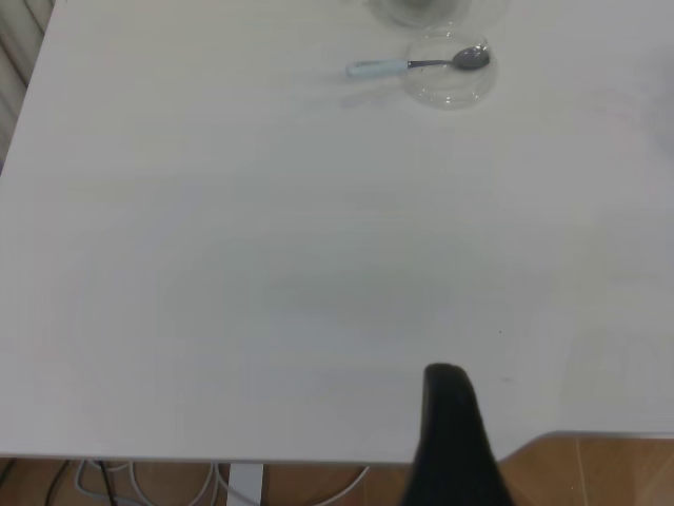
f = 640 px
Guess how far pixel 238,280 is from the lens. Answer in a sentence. The picture puts pixel 238,280 at a depth of 505 millimeters.
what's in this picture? a mostly empty white table with a spoon resting on a small clear glass dish near the top, a dark gripper part at the bottom, and some cables on the floor below.
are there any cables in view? yes, there are some cables at the bottom left.
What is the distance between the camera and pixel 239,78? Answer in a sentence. Measured from the camera, pixel 239,78 is 593 millimeters away.
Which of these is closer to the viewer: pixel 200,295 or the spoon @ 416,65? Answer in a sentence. Of the spoon @ 416,65 and pixel 200,295, the one nearer the lens is pixel 200,295.
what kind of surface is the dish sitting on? a white tabletop
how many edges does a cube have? a cube has 12 edges.
